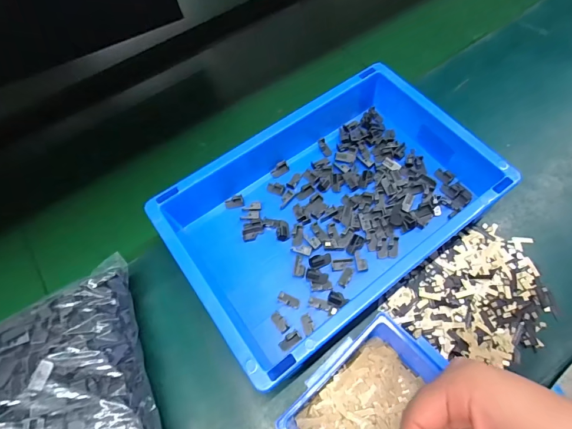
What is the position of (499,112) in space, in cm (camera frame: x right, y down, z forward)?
(28.8, -13.8, 44.3)

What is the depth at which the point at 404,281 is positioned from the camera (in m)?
0.350

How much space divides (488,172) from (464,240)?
7.6 centimetres

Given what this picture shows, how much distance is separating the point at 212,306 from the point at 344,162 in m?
0.217

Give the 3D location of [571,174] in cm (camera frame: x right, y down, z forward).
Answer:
(34.4, -4.8, 38.8)

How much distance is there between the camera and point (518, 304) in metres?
0.325

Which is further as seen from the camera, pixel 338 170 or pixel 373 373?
pixel 338 170

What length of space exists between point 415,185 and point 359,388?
0.215 m

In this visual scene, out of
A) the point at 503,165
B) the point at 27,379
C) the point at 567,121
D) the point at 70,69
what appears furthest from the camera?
the point at 70,69

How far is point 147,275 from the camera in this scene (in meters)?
0.383

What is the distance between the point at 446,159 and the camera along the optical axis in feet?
1.250

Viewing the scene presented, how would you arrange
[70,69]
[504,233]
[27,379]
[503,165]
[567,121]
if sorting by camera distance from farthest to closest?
1. [70,69]
2. [567,121]
3. [504,233]
4. [503,165]
5. [27,379]

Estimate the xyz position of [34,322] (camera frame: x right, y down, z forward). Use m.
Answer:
(-0.208, 0.090, 0.315)

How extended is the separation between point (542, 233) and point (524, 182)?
0.225 feet

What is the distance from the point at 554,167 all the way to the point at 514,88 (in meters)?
0.123

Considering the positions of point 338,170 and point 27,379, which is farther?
point 338,170

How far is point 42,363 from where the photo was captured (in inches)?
11.32

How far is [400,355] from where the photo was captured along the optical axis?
314mm

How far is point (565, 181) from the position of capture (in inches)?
15.19

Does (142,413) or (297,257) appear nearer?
(142,413)

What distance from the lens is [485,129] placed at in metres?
0.444

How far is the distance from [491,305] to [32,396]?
0.391 metres

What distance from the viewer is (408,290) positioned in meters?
0.344
